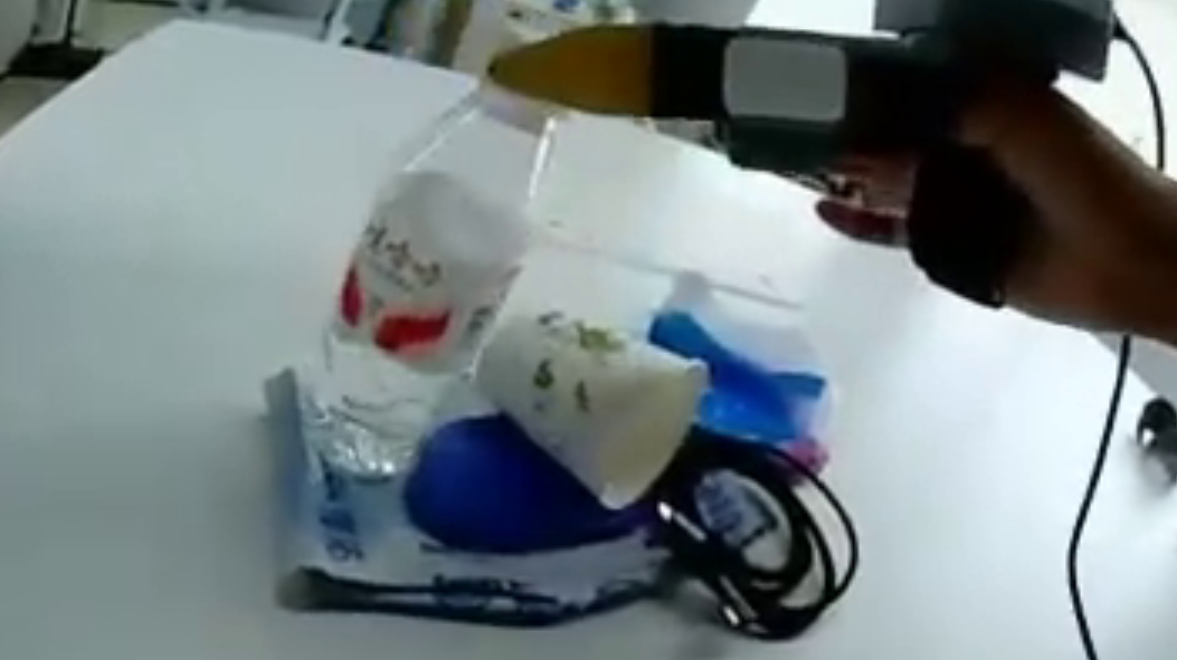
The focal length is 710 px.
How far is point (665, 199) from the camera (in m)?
0.791
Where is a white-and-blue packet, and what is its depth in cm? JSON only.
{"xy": [427, 557], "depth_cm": 25.0}
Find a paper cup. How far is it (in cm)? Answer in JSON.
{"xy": [588, 403], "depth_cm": 27.7}
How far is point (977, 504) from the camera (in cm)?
48.5
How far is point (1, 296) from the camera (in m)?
0.260
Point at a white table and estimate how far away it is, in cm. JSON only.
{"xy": [58, 356], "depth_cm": 25.2}
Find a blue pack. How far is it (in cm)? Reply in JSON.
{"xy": [756, 376], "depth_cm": 42.4}
